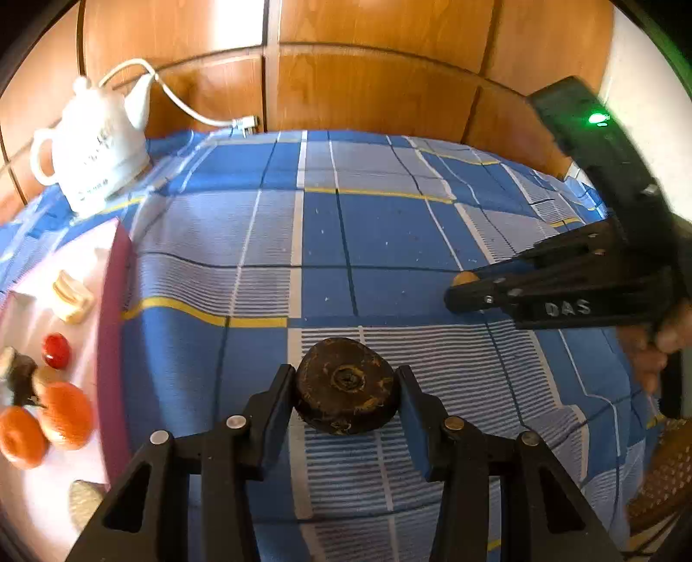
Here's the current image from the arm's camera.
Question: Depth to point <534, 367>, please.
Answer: It's roughly 15.0 centimeters from the lens.

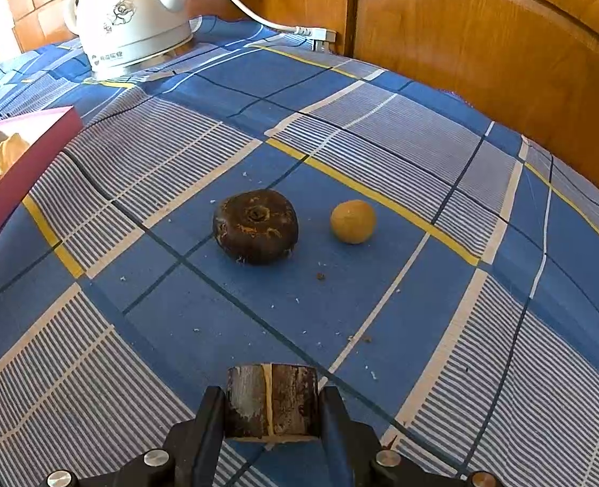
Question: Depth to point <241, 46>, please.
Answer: It's roughly 38.7 centimeters from the lens.

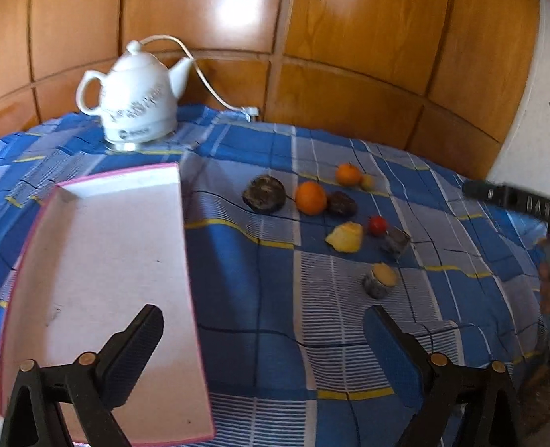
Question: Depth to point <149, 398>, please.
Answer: It's roughly 12.6 centimeters from the lens.

